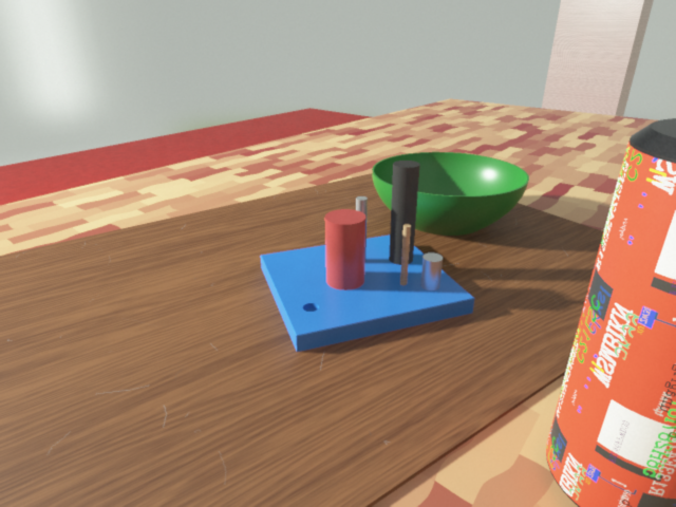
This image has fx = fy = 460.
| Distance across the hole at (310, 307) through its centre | 0.4 inches |
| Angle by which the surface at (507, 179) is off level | 69° |
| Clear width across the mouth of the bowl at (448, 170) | 4.9 inches |
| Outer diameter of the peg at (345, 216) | 1.0 inches |
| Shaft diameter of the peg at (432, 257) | 0.5 inches |
